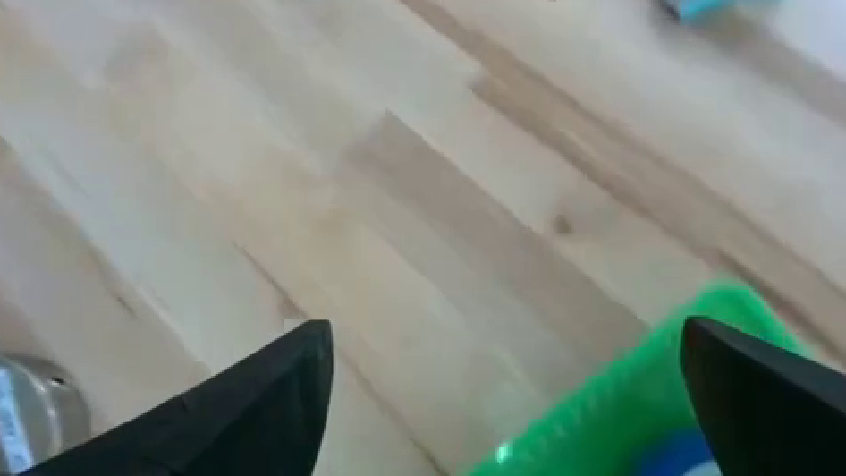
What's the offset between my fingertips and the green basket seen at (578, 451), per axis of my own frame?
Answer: 3.1 centimeters to the right, 9.3 centimeters down, 8.4 centimeters forward
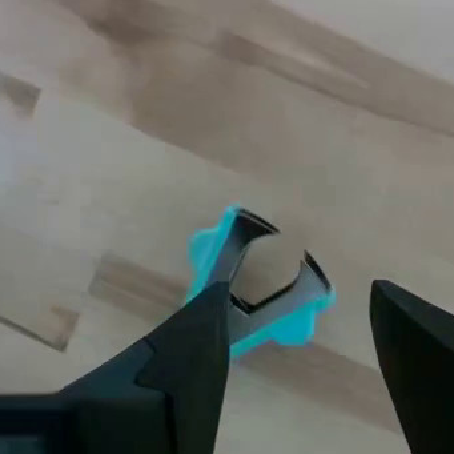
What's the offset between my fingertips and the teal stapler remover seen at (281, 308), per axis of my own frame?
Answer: 0.7 centimeters to the left, 1.5 centimeters down, 2.4 centimeters forward
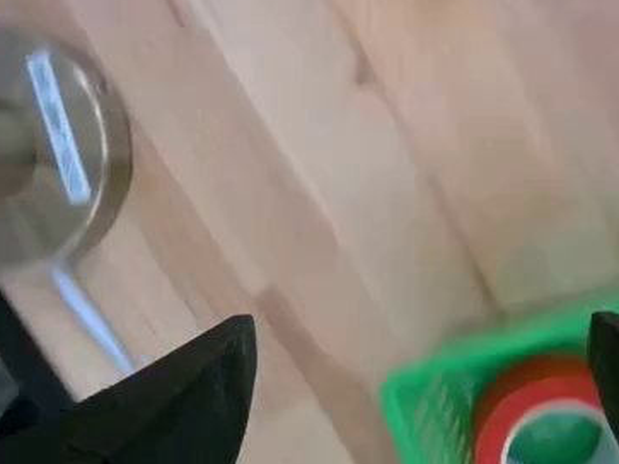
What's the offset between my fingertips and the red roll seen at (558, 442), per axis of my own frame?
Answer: 5.5 centimeters to the right, 8.7 centimeters down, 7.6 centimeters forward
